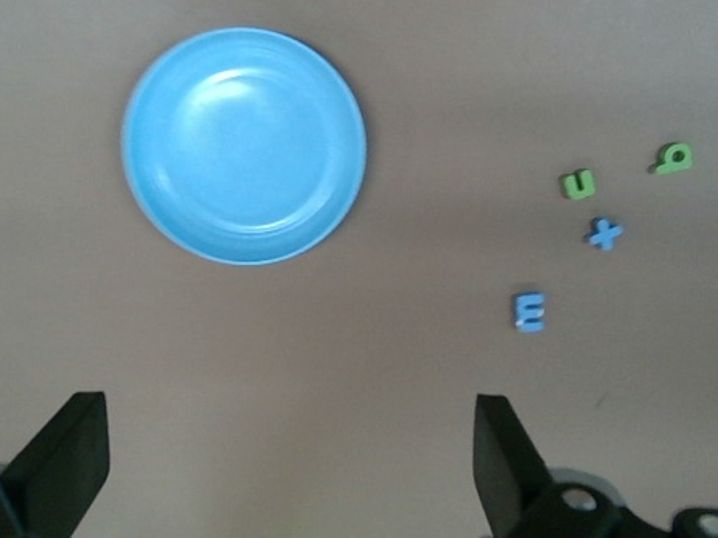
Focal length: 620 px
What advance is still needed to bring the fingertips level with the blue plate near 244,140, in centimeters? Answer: 38.1 cm
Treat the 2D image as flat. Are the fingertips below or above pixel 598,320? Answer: below
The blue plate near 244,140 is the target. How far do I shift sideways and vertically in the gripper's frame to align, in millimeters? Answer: left: 63 mm, up: 76 mm
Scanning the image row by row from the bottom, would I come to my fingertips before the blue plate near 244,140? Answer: yes
